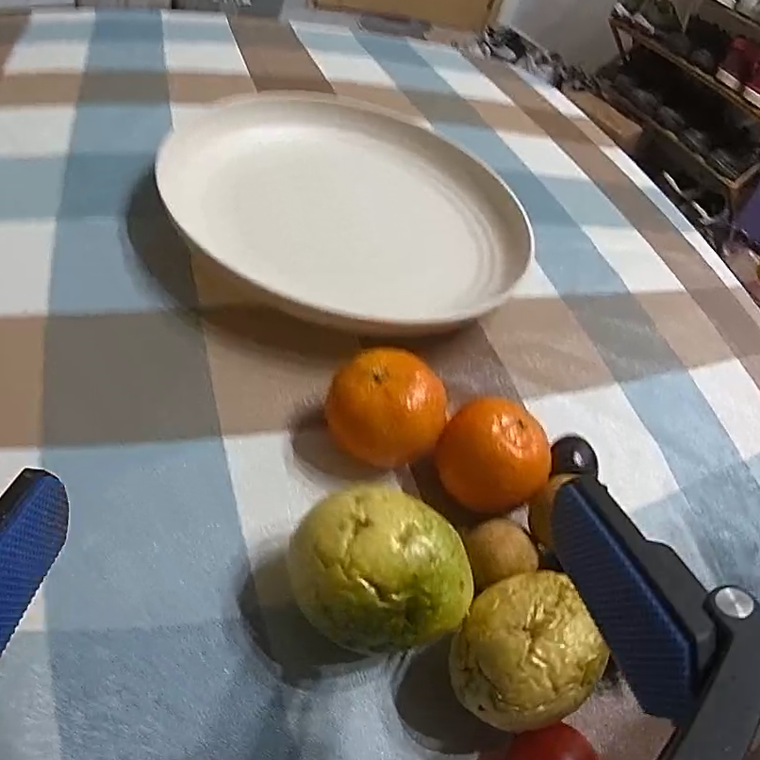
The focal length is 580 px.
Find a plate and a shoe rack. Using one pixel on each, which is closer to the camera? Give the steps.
Plate: at (340, 207), depth ≈ 35.5 cm
Shoe rack: at (691, 3), depth ≈ 147.4 cm
Compare the depths: 35.5 < 147.4
Closer to the camera: plate
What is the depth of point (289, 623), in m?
0.179
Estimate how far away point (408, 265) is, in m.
0.329
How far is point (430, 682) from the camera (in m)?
0.170
